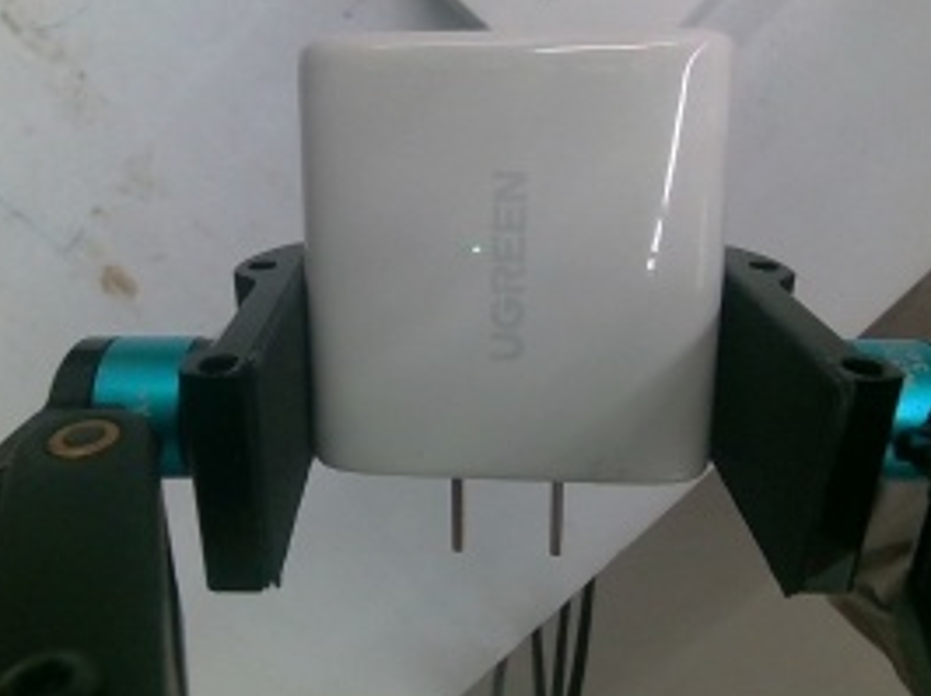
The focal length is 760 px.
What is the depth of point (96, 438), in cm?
7.1
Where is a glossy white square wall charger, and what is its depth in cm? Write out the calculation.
Pixel: (512, 155)
Edges: (516, 40), (516, 477)
Apparent size = 477 - 40 = 437 px
True size ~ 5.2 cm
Distance = focal length * true size / apparent size = 760 * 5.2 / 437 = 9.0 cm
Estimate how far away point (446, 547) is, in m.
0.311
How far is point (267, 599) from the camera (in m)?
0.320
